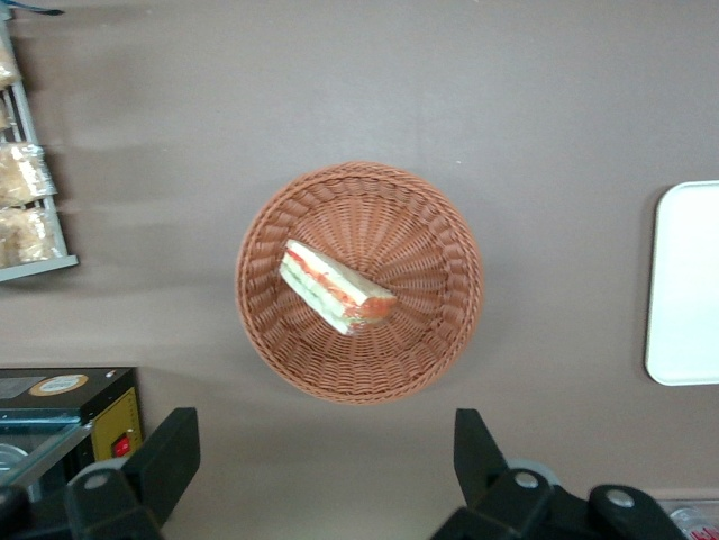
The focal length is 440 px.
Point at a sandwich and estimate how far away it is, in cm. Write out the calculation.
Position in the image: (335, 286)
Edge pixels: (316, 313), (344, 265)
Size in pixels = sqrt((344 - 316)^2 + (313 - 265)^2) = 56 px
Real size ≈ 6.2 cm
Depth = focal length * real size / size in pixels = 440 * 6.2 / 56 = 48.7 cm
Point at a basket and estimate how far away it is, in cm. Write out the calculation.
Position in the image: (388, 242)
Edge pixels: (236, 282), (482, 282)
Size in pixels = 482 - 236 = 246 px
Real size ≈ 29.1 cm
Depth = focal length * real size / size in pixels = 440 * 29.1 / 246 = 52.0 cm
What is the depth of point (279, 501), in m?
0.636
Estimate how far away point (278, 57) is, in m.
0.523
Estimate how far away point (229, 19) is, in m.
0.517
